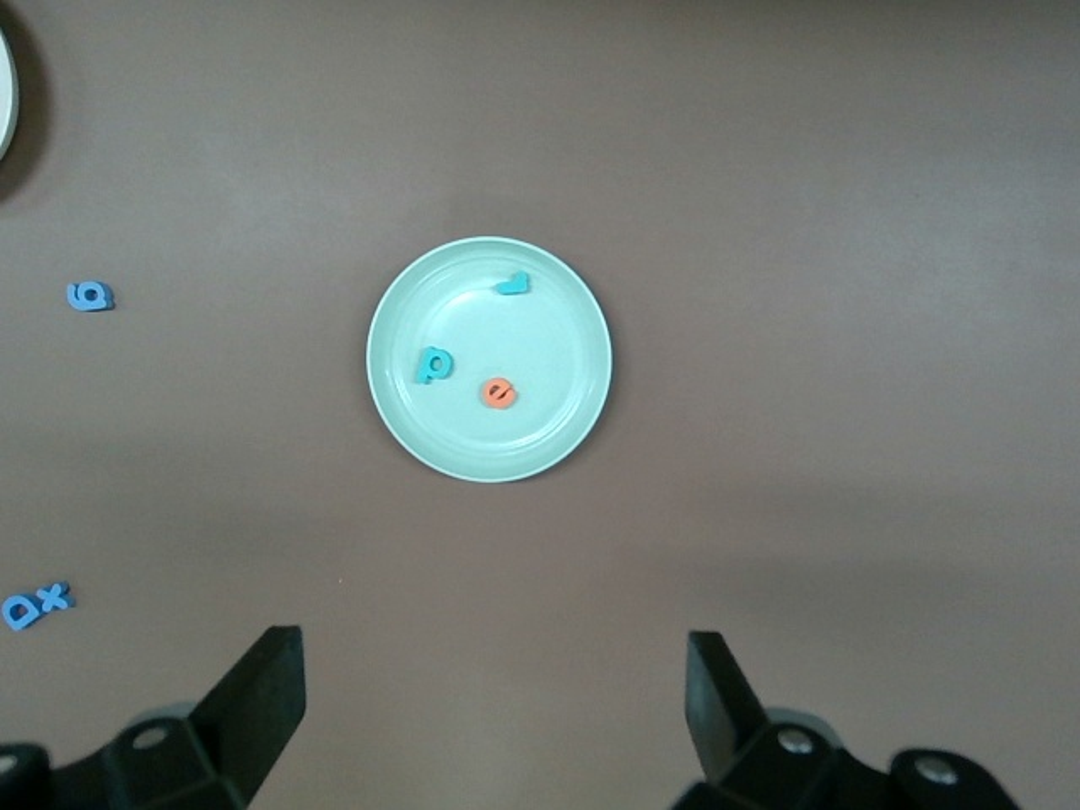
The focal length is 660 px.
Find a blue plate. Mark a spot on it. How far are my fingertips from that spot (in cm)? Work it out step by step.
Where the fingertips would meet: pixel (501, 645), depth ≈ 16.4 cm
Blue plate: pixel (485, 316), depth ≈ 54.1 cm
Forward = object depth - fingertip depth = 54.1 - 16.4 = 37.7 cm
Right of the fingertips ≈ -3.8 cm
Down from the fingertips ≈ -13.5 cm
Distance = √(forward² + right² + down²) = √(37.7² + (-3.8)² + (-13.5)²) = 40.2 cm
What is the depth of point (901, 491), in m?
0.550
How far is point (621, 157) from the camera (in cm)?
52.4
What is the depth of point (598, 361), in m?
0.529
